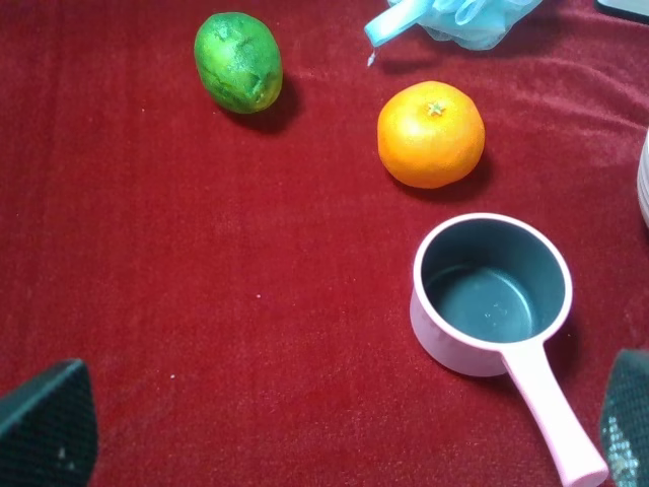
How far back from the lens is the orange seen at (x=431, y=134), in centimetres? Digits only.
40.6
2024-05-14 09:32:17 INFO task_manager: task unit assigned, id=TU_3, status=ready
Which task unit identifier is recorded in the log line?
The task unit identifier recorded in the log line is TU_3.
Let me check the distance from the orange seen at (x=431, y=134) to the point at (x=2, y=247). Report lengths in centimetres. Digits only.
29.8
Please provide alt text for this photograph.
A robot gripper's view of a pink-handled pot and two pieces of fruit resting on a dark red cloth.
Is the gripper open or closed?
The gripper is open.
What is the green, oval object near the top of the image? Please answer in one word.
Lime
